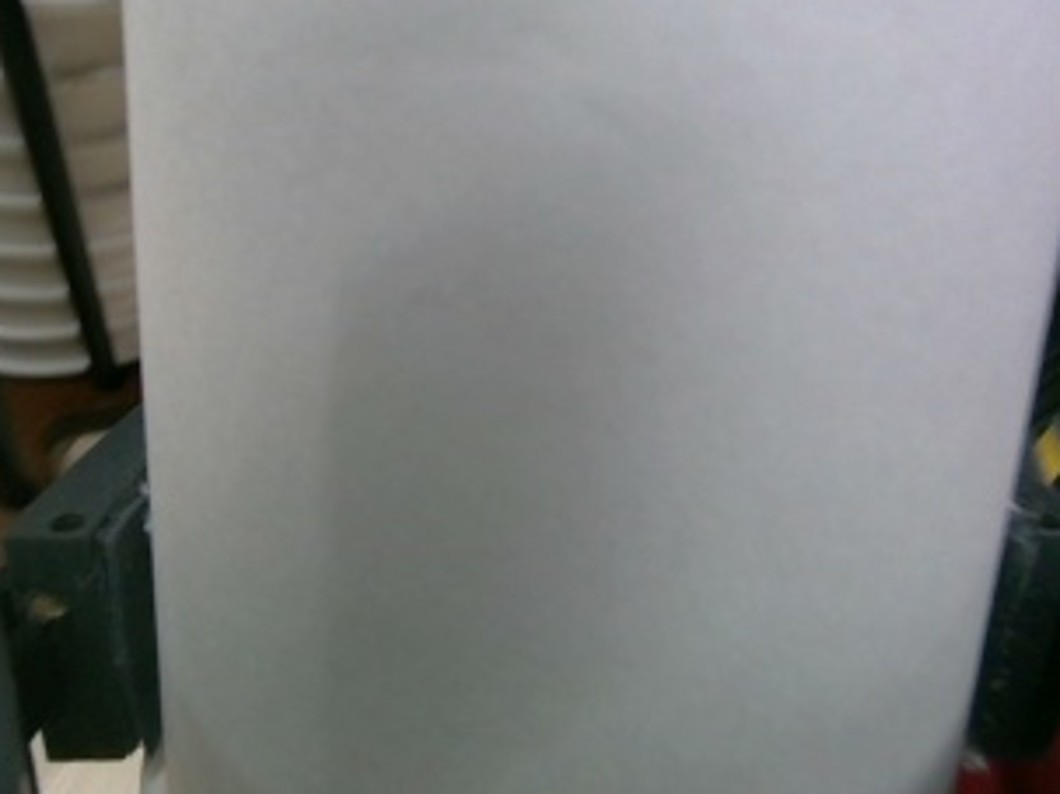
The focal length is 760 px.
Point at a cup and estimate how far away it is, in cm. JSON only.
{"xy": [610, 376], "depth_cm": 4.6}
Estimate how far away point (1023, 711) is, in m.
0.066
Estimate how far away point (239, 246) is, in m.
0.050
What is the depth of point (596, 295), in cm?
4.5
